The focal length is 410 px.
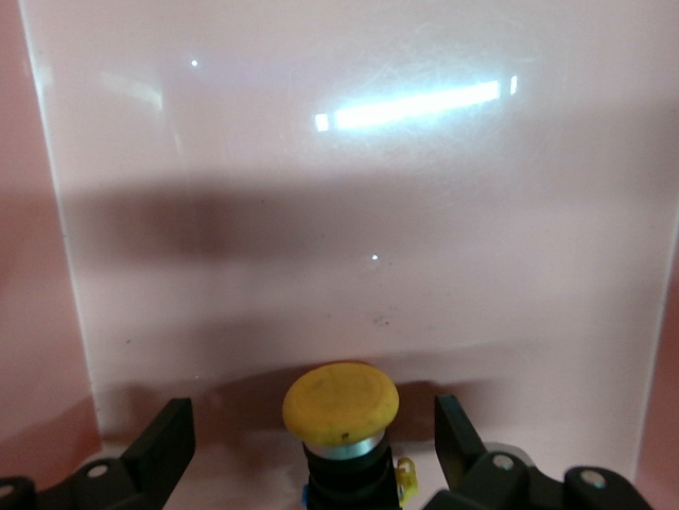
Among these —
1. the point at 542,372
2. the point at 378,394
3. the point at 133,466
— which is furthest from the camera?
the point at 542,372

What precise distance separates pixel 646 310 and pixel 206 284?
159 millimetres

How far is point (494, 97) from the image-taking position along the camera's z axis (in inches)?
5.13

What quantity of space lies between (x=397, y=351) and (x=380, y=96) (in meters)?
0.090

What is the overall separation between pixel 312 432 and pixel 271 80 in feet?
0.366

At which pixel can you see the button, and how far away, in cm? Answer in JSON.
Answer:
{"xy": [342, 410], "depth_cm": 13.0}

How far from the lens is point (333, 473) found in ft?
0.442

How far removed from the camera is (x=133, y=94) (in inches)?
5.20

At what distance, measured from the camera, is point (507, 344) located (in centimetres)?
15.1

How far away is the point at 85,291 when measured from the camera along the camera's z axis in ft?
0.490

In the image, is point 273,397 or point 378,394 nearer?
point 378,394

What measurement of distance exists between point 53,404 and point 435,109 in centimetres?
16.5

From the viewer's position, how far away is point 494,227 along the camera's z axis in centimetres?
14.1

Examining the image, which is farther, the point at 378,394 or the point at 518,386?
the point at 518,386

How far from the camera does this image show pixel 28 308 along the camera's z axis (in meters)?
0.132

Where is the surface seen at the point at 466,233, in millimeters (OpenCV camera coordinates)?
(43, -8, 141)

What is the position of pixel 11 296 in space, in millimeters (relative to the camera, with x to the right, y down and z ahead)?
(-102, 12, 126)

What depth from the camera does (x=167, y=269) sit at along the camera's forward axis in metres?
0.146
